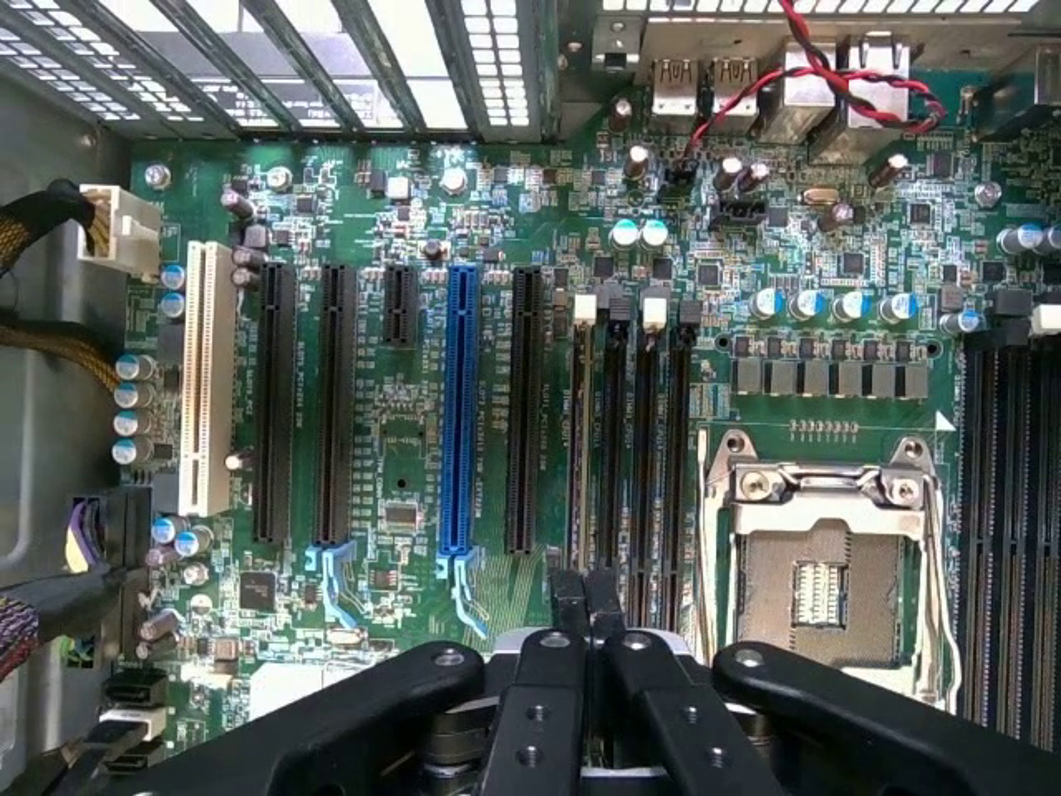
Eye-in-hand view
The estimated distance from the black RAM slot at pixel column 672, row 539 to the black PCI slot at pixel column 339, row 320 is 0.126 meters.
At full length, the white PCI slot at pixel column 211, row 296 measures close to 0.085 meters.
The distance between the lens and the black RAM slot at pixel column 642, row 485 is 0.206 meters.
